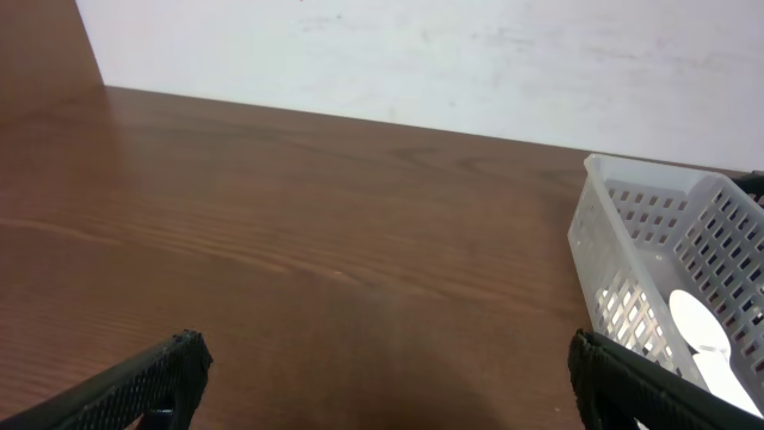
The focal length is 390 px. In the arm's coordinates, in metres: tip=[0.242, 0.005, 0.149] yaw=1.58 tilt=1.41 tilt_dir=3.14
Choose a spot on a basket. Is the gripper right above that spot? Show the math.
Basket: at (666, 237)
Spot straight below the gripper: below the picture
Gap right in the picture ≈ 0.299 m
Gap up in the picture ≈ 0.247 m
Picture right, in the arm's axes = (cos(yaw), sin(yaw)) = (cos(1.58), sin(1.58)) = (-0.009, 1.000)
Picture up, in the arm's axes = (-sin(yaw), cos(yaw)) = (-1.000, -0.009)
Move = gap right · picture right + gap up · picture up = 0.299 · (-0.009, 1.000) + 0.247 · (-1.000, -0.009) = (-0.250, 0.297) m
Target = tip + move = (0.242, 0.005) + (-0.250, 0.297) = (-0.008, 0.302) m
Distance to move = √((-0.250)² + 0.297²) = 0.388 m
Lined up (within 0.02 m)? 0.388 ≥ 0.02, so no
